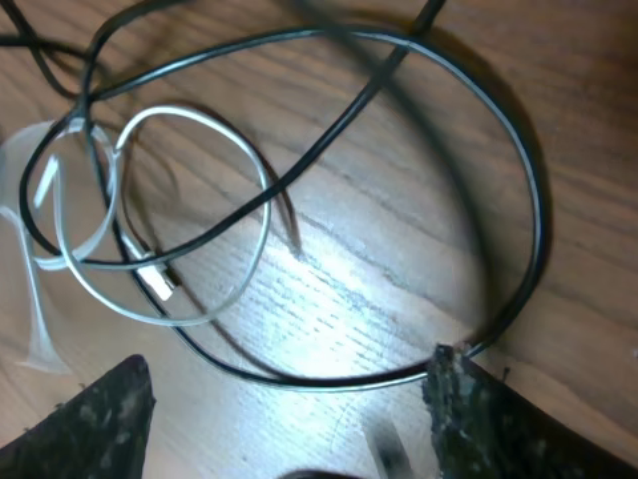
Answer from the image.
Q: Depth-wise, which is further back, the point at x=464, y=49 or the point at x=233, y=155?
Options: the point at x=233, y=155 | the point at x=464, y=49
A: the point at x=233, y=155
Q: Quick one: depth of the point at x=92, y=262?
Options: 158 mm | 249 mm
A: 249 mm
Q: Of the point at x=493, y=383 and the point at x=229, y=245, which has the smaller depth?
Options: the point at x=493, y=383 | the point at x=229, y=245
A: the point at x=493, y=383
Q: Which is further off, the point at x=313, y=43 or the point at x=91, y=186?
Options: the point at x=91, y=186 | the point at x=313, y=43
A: the point at x=91, y=186
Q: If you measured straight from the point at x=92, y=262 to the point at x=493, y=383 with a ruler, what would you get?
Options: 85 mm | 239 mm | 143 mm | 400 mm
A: 239 mm
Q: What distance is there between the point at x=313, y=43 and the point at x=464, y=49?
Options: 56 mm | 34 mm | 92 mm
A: 56 mm
